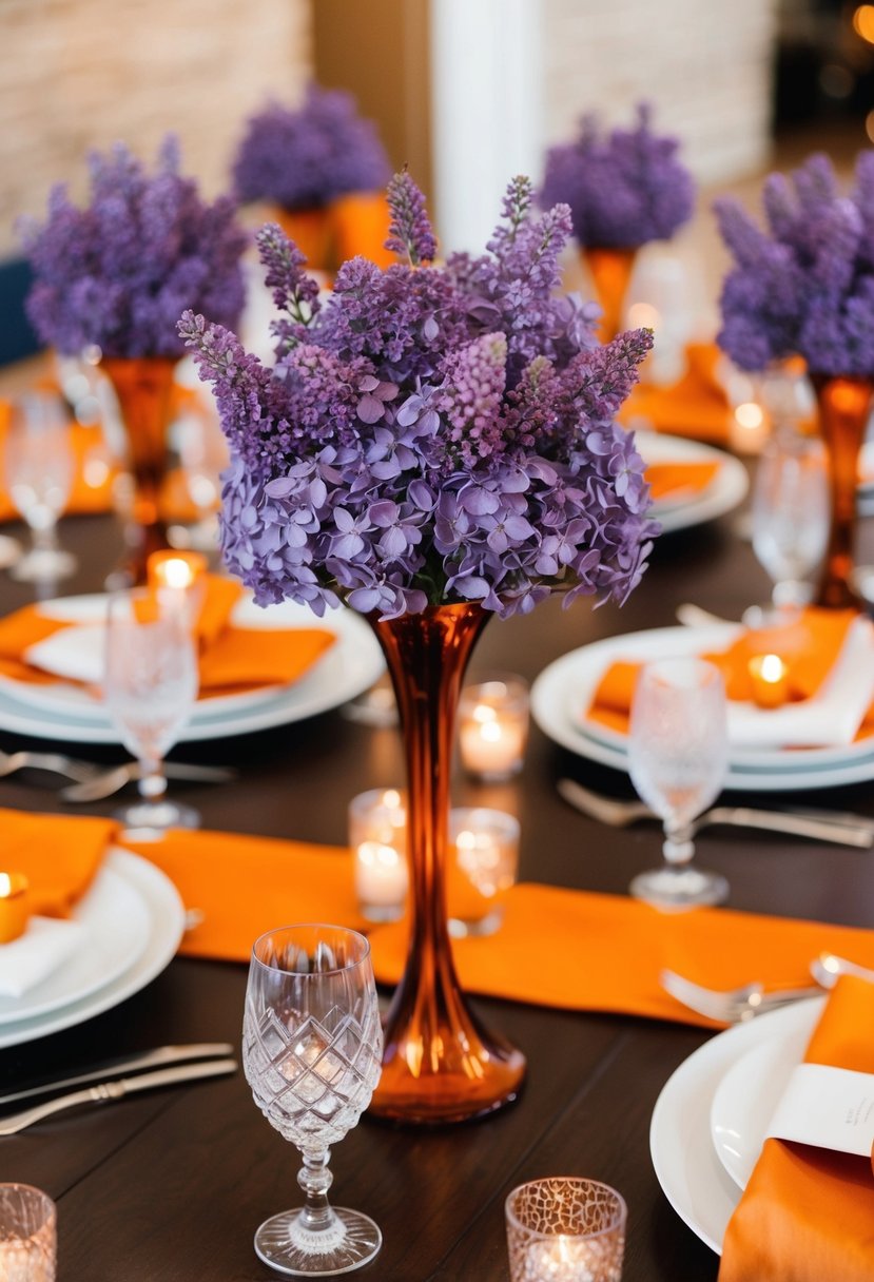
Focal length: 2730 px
Camera distance of the folded orange napkin near <733, 663> in cm? Just the number.
234
Camera distance of the round white plate near <691, 1123> in cm? Just the number.
173
Camera distance of the crystal wine glass near <679, 770> in cm? Just the number.
203
Camera distance of the amber glass vase near <428, 985> in cm? Just the number.
183
